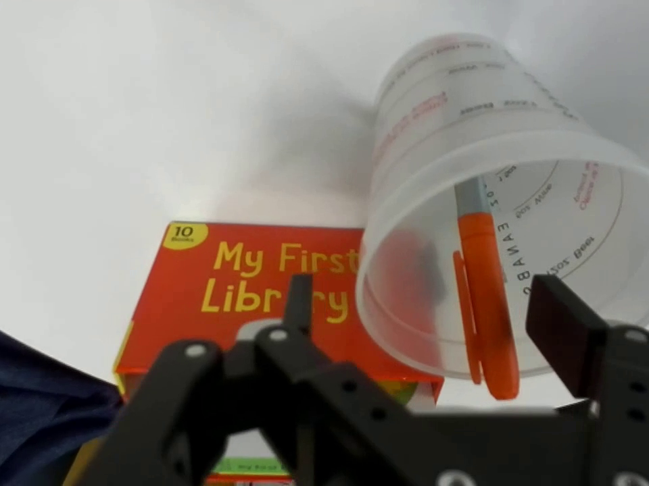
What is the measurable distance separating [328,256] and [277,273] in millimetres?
29

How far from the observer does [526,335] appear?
18.1 cm

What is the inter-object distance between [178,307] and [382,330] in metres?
0.105

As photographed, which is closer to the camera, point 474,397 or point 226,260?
point 226,260

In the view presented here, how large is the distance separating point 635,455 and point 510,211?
153mm

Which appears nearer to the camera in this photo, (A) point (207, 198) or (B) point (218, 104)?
(B) point (218, 104)

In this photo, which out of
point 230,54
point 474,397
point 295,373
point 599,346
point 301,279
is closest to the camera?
point 295,373

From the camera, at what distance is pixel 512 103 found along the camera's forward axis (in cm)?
14.6

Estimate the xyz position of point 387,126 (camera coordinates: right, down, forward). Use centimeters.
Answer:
(2.3, -4.4, 18.5)

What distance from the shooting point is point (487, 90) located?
0.157m

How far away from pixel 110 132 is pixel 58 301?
0.465 ft

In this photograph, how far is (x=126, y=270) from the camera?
0.301m

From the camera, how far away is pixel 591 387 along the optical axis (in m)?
0.126

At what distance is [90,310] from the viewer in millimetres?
328

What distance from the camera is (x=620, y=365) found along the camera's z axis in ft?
0.329

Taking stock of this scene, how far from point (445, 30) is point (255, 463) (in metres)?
0.204

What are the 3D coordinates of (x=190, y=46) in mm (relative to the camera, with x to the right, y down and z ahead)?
(-57, -83, 210)

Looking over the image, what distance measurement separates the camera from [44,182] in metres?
0.258

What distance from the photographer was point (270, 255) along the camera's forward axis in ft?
0.836

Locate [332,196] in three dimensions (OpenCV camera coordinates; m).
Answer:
(0.004, -0.024, 0.261)

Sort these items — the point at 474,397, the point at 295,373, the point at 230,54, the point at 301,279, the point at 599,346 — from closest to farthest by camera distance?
1. the point at 295,373
2. the point at 599,346
3. the point at 301,279
4. the point at 230,54
5. the point at 474,397

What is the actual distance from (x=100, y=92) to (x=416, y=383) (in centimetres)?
19.2

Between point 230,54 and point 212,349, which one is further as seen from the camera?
point 230,54
